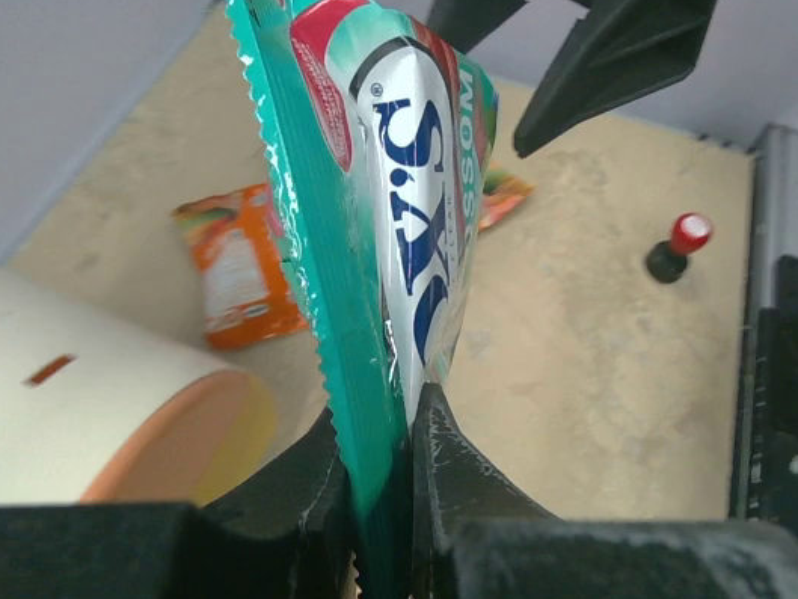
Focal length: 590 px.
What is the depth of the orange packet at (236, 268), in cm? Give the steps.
True size ≈ 7.6 cm
Endpoints: (202, 278), (279, 257)
Size in the image = √((279 − 202)² + (278 − 257)²) = 80 px
Depth = focal length × true size ÷ size in the image = 590 × 7.6 ÷ 80 = 56.0 cm
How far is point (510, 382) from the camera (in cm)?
54.2
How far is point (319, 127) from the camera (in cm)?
9.6
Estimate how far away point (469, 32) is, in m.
0.241
